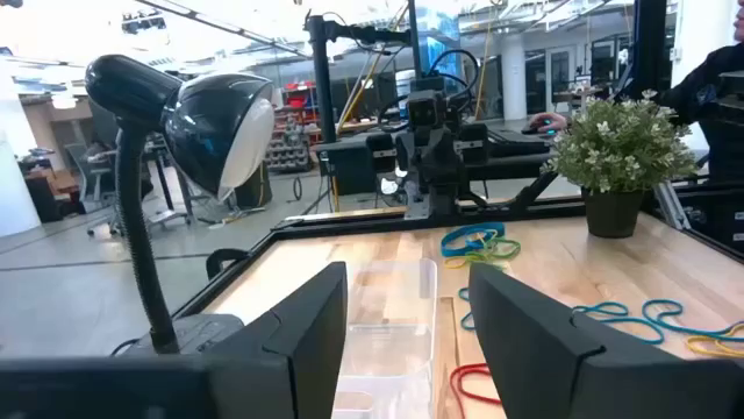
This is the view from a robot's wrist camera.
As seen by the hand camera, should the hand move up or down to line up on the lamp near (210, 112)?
up

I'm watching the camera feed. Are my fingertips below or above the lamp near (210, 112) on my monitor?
below

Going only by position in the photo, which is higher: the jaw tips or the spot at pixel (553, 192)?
the spot at pixel (553, 192)

